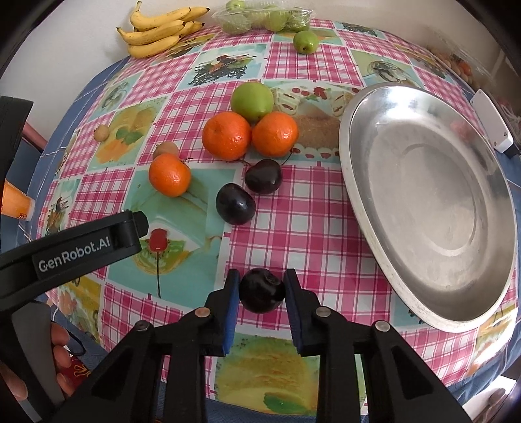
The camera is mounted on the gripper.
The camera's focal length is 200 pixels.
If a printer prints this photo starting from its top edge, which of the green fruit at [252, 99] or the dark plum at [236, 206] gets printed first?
The green fruit
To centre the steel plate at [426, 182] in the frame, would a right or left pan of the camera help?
Right
